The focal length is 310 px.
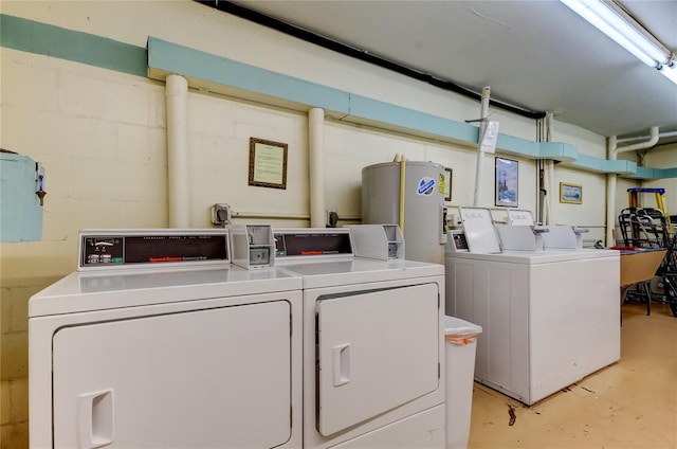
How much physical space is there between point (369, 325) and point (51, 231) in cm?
169

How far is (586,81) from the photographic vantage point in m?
3.06

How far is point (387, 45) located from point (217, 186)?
172 centimetres

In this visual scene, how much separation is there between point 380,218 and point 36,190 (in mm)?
1797

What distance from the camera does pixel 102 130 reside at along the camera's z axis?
1.75 metres

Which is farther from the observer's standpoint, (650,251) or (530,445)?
(650,251)

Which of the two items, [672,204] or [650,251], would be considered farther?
[672,204]

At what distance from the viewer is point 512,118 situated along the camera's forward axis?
3.70 meters

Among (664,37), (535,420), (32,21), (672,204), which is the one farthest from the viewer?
(672,204)

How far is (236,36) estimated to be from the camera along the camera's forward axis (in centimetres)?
211

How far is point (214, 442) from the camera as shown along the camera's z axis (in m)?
0.98

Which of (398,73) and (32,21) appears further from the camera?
(398,73)

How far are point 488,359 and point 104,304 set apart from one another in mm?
2358

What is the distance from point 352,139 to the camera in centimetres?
260

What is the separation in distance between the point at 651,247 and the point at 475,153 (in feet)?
11.6

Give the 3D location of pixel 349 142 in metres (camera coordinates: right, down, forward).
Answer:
(0.09, -0.67, 2.58)

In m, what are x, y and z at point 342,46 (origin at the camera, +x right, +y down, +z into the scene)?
(0.03, -1.40, 2.47)

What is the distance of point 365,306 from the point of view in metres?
1.25

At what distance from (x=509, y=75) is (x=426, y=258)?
6.70ft

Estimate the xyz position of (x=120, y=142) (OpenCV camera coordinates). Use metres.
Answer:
(-1.25, -0.47, 1.79)

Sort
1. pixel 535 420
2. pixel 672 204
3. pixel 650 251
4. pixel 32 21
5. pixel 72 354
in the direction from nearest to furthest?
pixel 72 354, pixel 32 21, pixel 535 420, pixel 650 251, pixel 672 204

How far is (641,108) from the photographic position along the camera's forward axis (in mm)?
3771

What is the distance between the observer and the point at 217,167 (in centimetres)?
205
